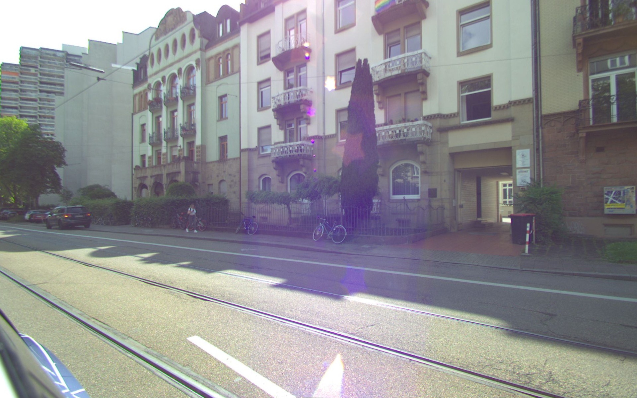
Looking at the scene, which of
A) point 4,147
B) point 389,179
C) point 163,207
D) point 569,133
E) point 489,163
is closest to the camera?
point 569,133

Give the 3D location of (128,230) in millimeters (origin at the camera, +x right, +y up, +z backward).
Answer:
(-12778, -2151, -22899)

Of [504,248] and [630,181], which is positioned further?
[630,181]

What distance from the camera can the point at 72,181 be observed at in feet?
190

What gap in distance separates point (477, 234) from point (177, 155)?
89.3 feet

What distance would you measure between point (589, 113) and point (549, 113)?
130 cm

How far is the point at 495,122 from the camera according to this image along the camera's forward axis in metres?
14.9

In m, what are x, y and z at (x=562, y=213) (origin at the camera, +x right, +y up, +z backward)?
(10.19, -0.62, -13.55)

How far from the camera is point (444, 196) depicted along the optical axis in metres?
16.5

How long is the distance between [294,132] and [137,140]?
24647mm

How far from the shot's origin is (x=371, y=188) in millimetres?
13468

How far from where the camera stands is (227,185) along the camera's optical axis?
27712mm

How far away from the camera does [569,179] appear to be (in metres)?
13.6

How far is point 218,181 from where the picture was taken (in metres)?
28.5

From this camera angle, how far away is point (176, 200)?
2210 centimetres

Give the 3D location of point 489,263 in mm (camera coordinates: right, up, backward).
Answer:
(4725, -1703, -8885)

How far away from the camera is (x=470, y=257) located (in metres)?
9.62

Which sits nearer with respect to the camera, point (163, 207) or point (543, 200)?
point (543, 200)

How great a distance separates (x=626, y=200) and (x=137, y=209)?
1089 inches

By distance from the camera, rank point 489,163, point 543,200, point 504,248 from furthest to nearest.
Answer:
point 489,163 → point 543,200 → point 504,248

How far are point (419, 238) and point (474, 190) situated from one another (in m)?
9.65

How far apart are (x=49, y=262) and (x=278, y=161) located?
47.7 feet

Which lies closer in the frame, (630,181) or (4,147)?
(630,181)
